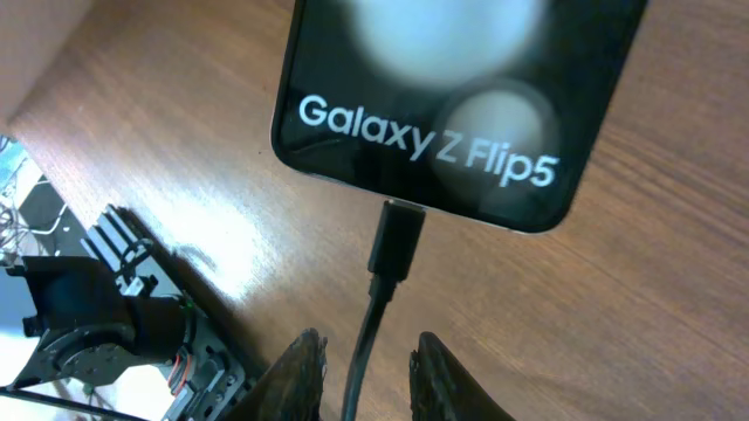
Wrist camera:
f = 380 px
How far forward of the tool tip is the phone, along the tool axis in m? 0.013
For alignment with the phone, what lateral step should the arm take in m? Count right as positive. +0.016
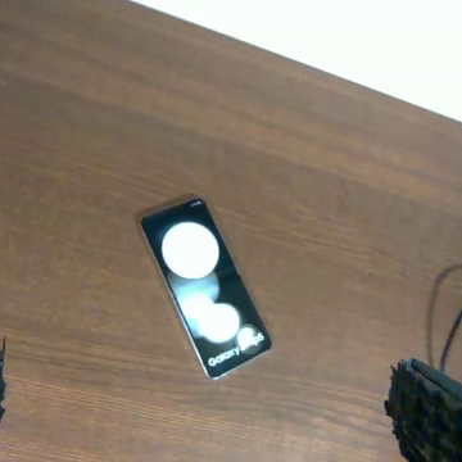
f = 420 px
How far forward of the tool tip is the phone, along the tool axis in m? 0.249
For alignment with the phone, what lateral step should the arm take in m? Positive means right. +0.015
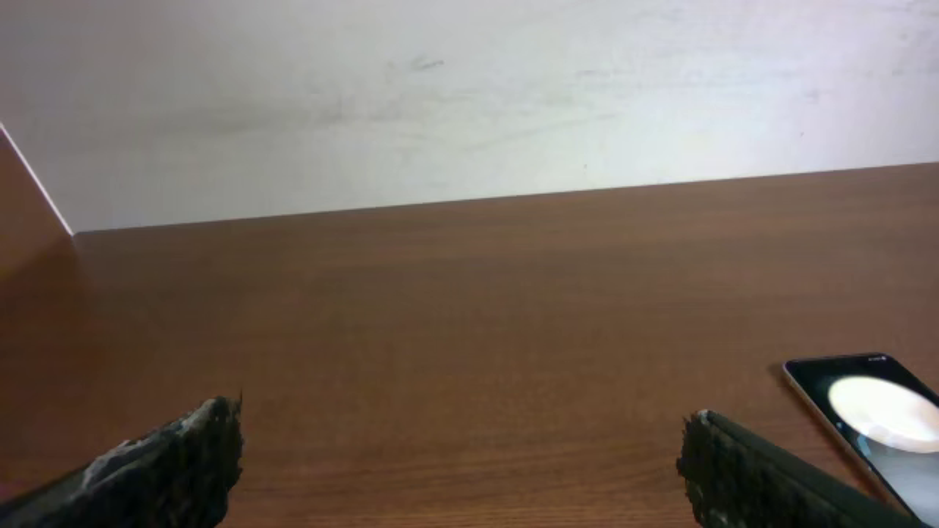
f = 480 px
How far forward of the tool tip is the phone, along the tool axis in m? 0.149
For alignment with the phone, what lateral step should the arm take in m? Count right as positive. +0.246
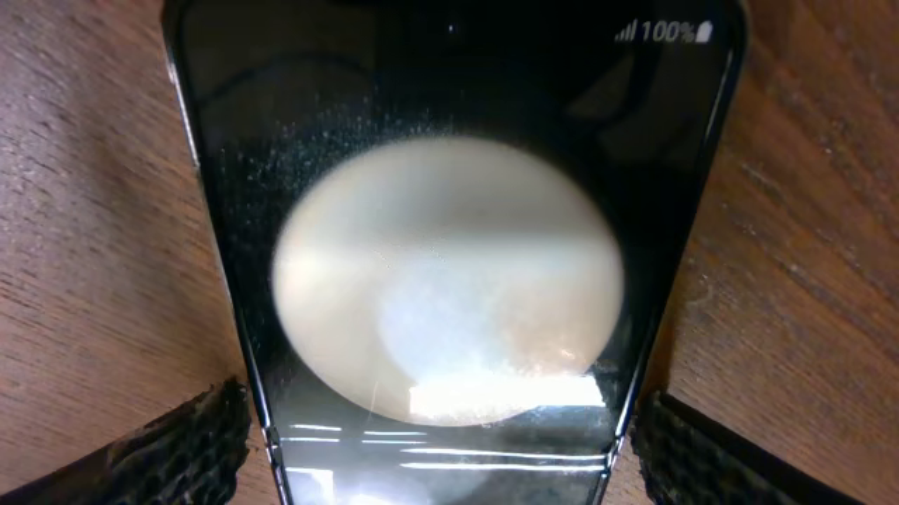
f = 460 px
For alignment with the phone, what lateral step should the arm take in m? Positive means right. +0.021
